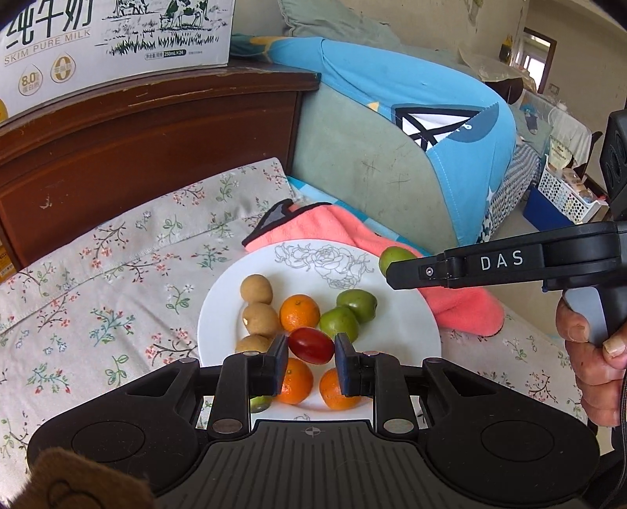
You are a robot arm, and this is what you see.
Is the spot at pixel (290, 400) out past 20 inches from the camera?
no
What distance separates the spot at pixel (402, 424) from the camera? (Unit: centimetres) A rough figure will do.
6 centimetres
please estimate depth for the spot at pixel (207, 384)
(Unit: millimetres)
89 millimetres
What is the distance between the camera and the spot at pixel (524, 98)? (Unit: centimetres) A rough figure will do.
133 centimetres
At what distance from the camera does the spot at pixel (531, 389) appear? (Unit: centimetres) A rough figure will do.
23 centimetres
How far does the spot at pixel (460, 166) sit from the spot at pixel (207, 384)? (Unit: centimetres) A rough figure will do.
34 centimetres
